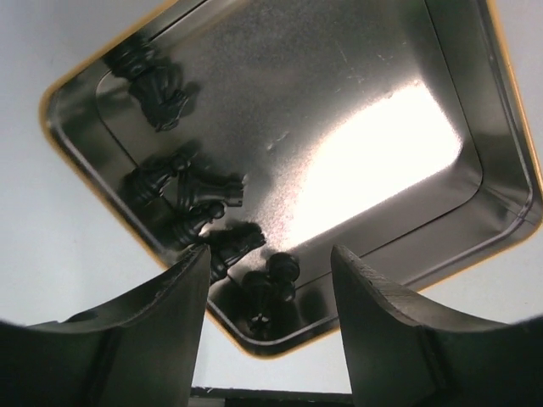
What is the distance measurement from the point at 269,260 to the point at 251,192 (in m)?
0.051

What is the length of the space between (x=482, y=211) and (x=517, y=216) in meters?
0.025

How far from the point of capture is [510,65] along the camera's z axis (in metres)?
0.134

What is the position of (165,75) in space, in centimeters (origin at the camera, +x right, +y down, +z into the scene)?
(-5.5, -6.6, 16.5)

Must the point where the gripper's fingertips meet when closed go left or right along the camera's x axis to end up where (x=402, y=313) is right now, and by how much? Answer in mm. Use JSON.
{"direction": "right", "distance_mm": 31}

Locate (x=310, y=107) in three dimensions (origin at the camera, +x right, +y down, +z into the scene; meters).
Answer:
(0.021, -0.056, 0.189)

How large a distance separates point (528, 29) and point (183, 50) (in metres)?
0.187

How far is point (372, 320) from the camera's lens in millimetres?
85

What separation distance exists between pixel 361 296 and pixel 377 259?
0.433ft

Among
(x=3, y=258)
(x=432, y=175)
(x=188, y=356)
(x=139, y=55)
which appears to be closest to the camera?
(x=188, y=356)

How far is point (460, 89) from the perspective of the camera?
0.180m

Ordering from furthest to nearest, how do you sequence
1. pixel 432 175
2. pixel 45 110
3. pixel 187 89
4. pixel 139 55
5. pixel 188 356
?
pixel 432 175 > pixel 187 89 > pixel 139 55 > pixel 45 110 > pixel 188 356

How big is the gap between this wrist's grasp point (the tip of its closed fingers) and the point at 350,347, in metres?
0.056

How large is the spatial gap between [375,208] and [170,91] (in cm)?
14.2

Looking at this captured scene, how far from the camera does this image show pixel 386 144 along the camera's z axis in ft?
0.653

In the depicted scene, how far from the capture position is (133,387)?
0.071 m

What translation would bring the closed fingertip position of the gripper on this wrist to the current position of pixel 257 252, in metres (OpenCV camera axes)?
(-0.010, 0.014, 0.078)

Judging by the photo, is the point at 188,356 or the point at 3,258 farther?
the point at 3,258

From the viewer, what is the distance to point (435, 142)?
0.652 feet

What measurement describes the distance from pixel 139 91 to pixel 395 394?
0.163 metres

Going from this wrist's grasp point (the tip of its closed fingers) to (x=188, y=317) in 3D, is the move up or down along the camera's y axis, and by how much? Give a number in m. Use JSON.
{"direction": "down", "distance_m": 0.021}

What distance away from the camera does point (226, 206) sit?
8.38 inches

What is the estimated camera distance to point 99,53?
5.02 inches

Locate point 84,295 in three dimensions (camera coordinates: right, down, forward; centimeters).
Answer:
(-14.2, 6.7, 24.5)

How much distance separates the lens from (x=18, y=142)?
195 mm

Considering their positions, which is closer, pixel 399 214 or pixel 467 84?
pixel 467 84
